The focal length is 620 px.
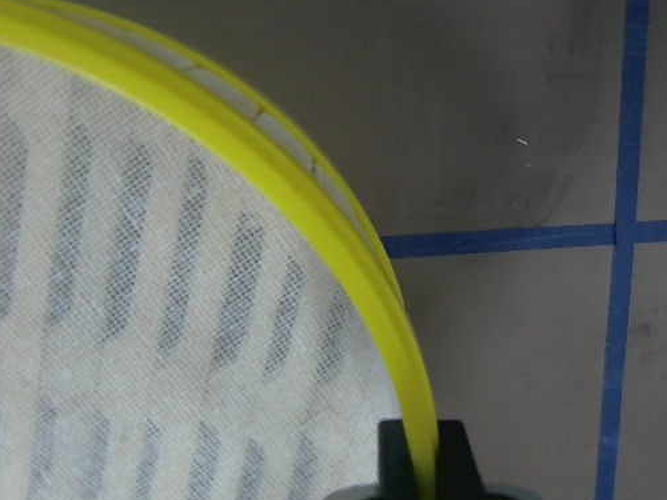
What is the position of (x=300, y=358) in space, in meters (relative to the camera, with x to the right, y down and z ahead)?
(-0.008, 0.028, 0.163)

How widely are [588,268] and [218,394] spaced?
0.177m

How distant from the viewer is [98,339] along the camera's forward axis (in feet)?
0.542

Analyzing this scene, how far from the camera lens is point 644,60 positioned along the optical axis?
244 mm

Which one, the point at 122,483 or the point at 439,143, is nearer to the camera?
the point at 122,483

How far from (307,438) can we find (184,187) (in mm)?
74

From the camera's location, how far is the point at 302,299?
157 mm

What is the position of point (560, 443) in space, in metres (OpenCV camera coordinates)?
(0.108, 0.092, 0.291)

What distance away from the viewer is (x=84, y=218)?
6.10 inches

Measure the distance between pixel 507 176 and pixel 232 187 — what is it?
5.71 inches

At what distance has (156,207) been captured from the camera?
0.153m

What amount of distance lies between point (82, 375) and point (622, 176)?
0.719ft

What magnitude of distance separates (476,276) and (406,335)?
14.5 centimetres

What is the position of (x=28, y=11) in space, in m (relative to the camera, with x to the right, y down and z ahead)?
(-0.054, -0.042, 0.111)

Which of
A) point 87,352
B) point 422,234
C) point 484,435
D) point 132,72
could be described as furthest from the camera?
point 484,435

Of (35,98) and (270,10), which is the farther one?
(270,10)

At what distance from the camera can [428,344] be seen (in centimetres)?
27.5

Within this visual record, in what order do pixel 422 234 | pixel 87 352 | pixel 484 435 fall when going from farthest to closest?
pixel 484 435
pixel 422 234
pixel 87 352

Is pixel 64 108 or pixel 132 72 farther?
pixel 64 108

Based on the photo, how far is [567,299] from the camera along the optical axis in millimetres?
271

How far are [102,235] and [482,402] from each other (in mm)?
193

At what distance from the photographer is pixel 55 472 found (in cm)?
17.8

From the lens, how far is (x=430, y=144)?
9.87 inches
